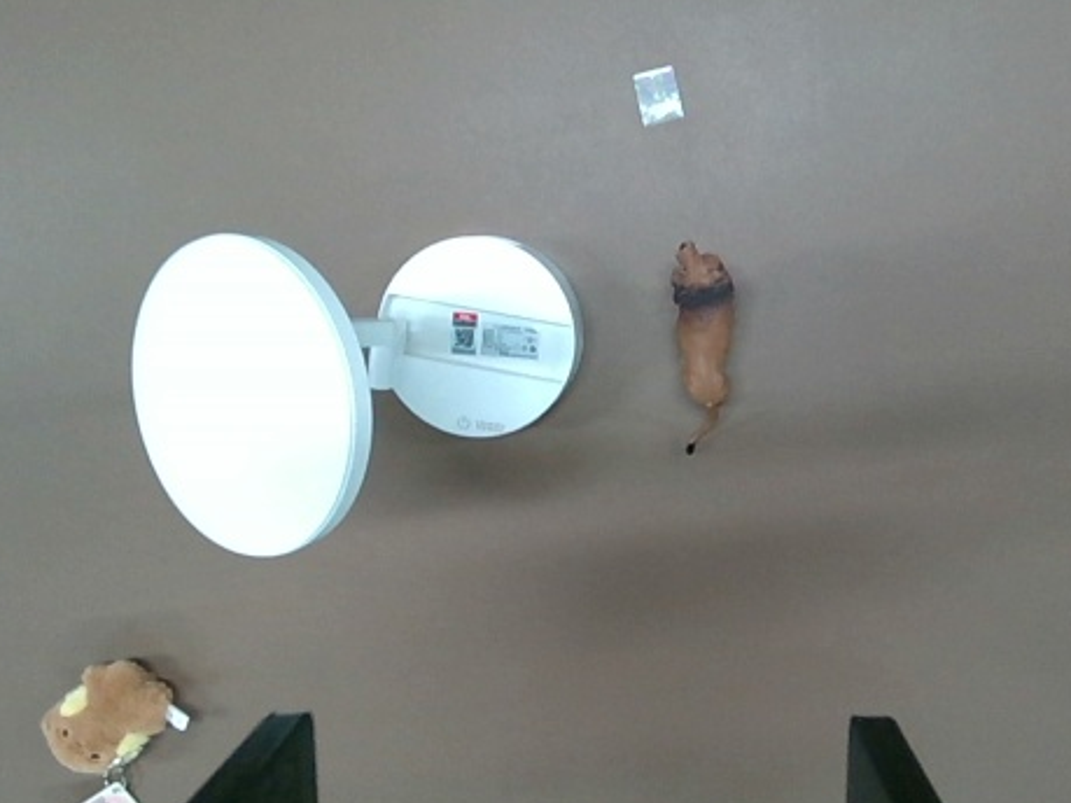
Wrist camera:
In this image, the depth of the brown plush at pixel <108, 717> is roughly 58 cm.
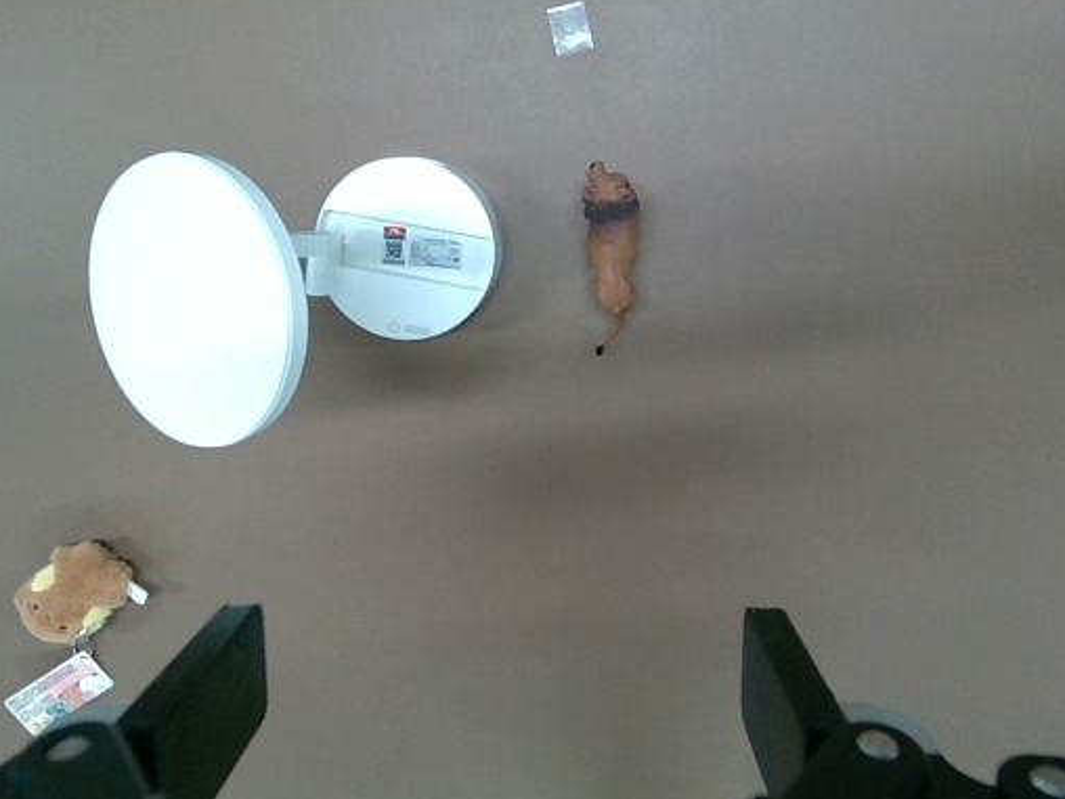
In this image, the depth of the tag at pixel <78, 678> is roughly 63 cm.
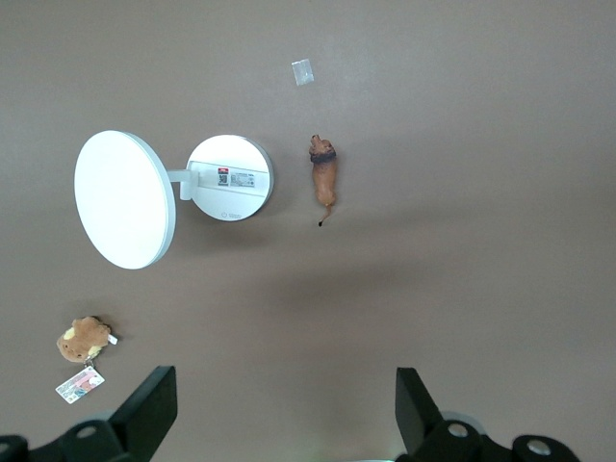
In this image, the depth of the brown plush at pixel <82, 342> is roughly 59 cm.
